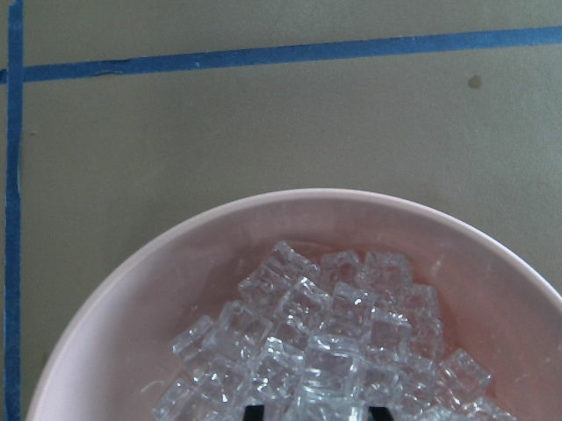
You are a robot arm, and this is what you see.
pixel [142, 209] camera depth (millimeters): 242
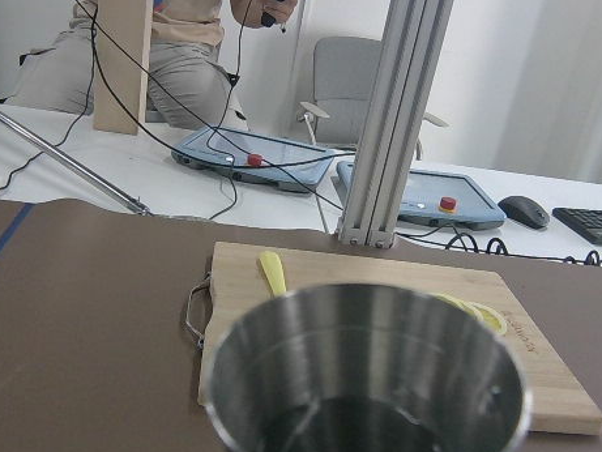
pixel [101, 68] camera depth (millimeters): 1223
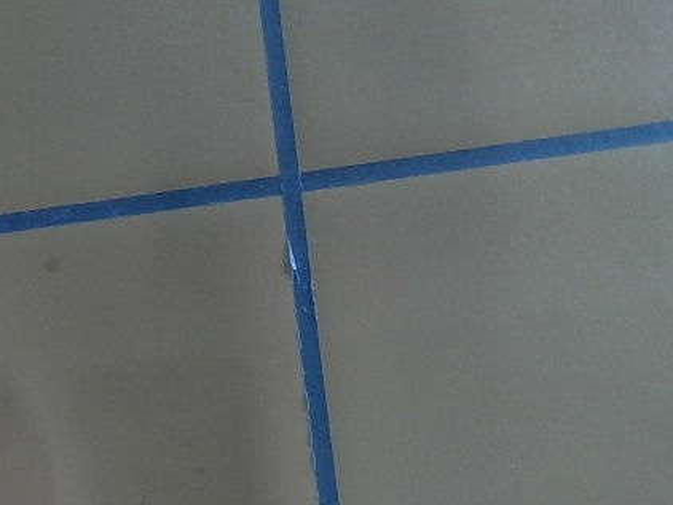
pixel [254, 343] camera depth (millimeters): 372
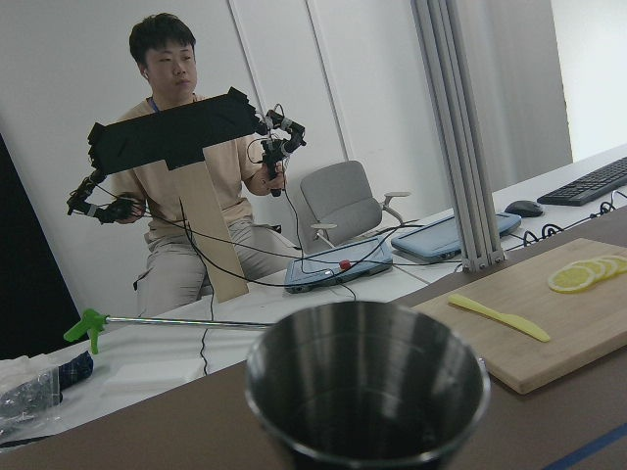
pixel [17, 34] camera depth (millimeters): 2122
